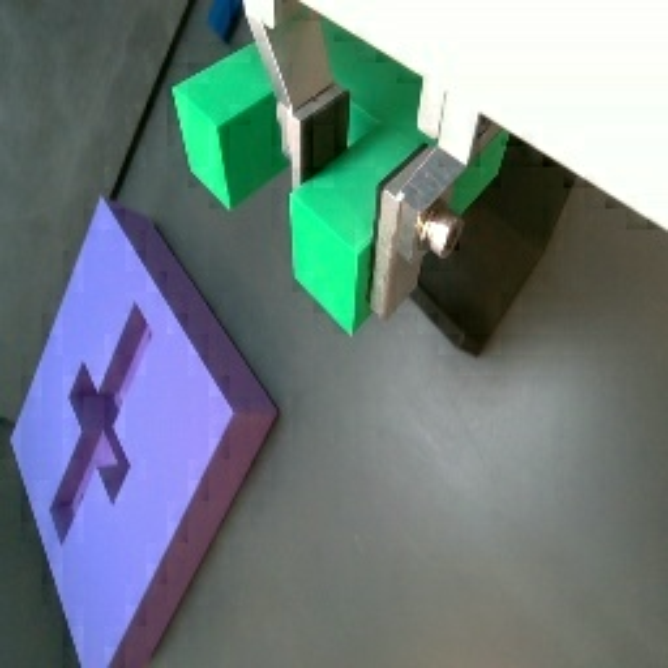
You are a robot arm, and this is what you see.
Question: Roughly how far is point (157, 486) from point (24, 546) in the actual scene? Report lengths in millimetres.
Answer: 270 millimetres

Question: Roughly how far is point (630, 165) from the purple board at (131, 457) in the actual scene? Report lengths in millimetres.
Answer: 348 millimetres

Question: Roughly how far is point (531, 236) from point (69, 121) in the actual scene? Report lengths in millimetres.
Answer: 457 millimetres

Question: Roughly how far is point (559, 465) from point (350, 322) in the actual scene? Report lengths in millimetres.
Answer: 153 millimetres

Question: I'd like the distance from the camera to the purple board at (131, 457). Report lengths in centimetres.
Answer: 32.8 centimetres

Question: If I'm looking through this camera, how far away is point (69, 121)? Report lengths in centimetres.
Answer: 43.0 centimetres

